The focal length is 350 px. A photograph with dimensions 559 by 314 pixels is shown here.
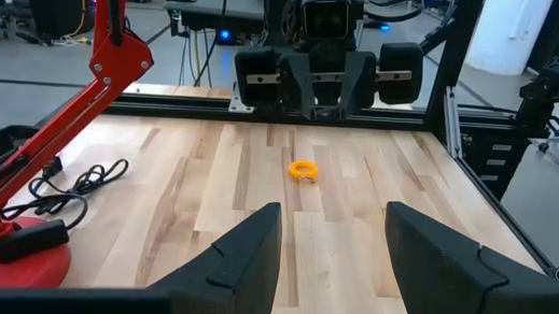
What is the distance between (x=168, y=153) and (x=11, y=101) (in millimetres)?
3204

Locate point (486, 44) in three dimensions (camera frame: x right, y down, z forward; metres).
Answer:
(2.712, -1.477, 4.351)

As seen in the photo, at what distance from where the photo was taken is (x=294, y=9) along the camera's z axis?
442 mm

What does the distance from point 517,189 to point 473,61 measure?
300.4cm

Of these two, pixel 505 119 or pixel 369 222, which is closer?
pixel 369 222

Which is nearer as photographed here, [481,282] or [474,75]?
[481,282]

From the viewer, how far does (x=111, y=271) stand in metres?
0.40

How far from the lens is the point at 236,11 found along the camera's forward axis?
1.08 m

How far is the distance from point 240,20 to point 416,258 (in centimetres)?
111.1

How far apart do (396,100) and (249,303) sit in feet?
1.09

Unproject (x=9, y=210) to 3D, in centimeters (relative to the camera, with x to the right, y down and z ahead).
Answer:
(-29.9, 5.9, 40.6)

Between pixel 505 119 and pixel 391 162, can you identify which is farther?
pixel 505 119

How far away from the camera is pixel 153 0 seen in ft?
19.75

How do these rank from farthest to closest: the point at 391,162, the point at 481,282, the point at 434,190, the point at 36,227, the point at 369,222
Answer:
1. the point at 391,162
2. the point at 434,190
3. the point at 369,222
4. the point at 36,227
5. the point at 481,282

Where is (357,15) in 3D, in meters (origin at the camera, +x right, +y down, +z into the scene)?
(0.077, -0.141, 0.340)

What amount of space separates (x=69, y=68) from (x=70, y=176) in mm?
3907

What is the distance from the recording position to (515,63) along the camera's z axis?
429.1 cm

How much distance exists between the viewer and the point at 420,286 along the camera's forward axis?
0.265 feet

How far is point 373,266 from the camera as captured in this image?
42.2 cm

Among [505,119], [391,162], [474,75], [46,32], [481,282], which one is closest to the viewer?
[481,282]

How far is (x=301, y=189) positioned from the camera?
1.803 ft

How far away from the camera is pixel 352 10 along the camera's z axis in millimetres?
335

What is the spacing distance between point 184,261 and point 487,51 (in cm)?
512.6
